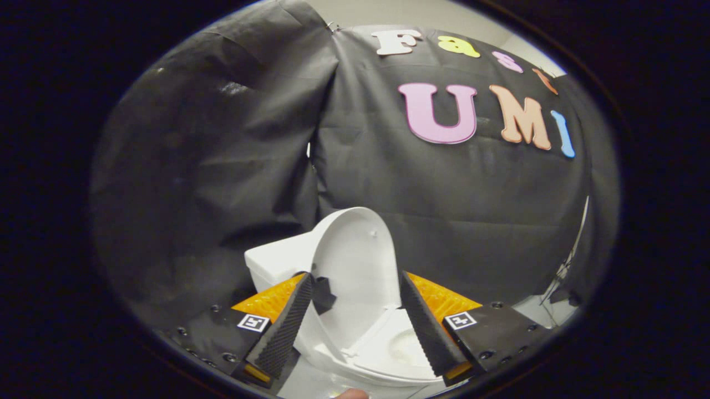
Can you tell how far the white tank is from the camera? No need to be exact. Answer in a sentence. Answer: Looking through the camera, the white tank is about 265 mm away.
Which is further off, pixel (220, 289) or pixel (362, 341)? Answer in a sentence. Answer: Measured from the camera, the farther of pixel (220, 289) and pixel (362, 341) is pixel (362, 341).
